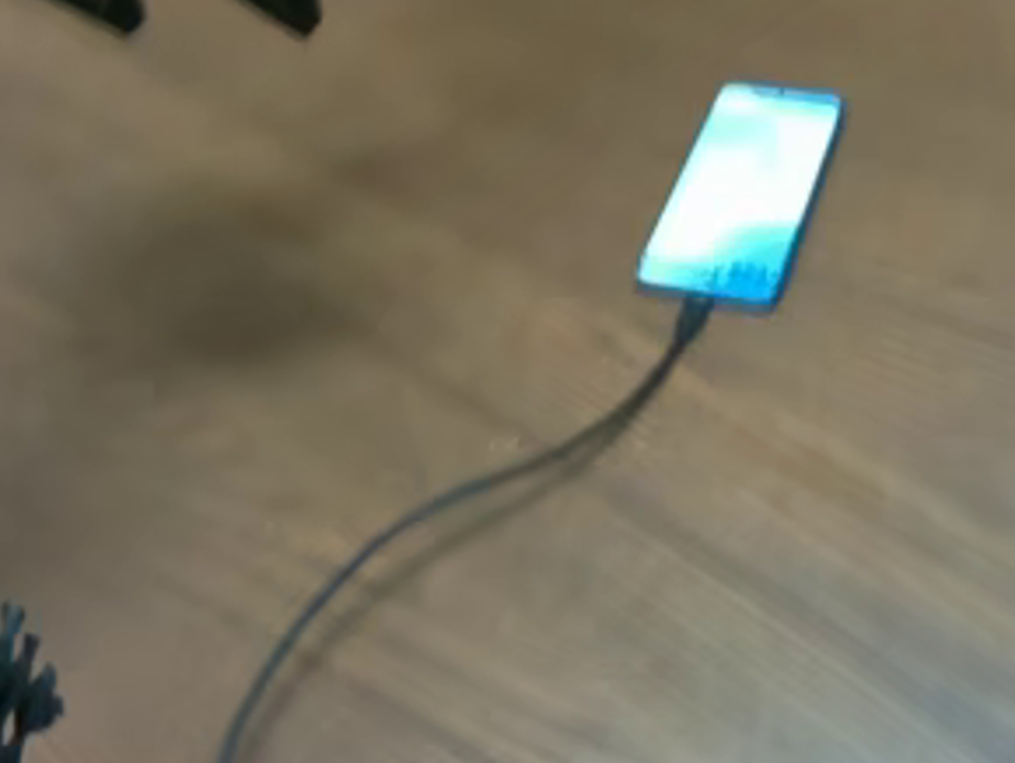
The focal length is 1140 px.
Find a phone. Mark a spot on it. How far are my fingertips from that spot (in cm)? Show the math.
Where the fingertips would meet: pixel (588, 667), depth ≈ 9.5 cm
Phone: pixel (736, 208), depth ≈ 60.5 cm
Forward = object depth - fingertip depth = 60.5 - 9.5 = 51.0 cm
Right of the fingertips ≈ 7.7 cm
Down from the fingertips ≈ -5.7 cm
Straight-line distance = √(forward² + right² + down²) = √(51.0² + 7.7² + (-5.7)²) = 51.9 cm
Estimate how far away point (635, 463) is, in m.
0.51
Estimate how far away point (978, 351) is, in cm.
52.6
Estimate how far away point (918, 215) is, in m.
0.59
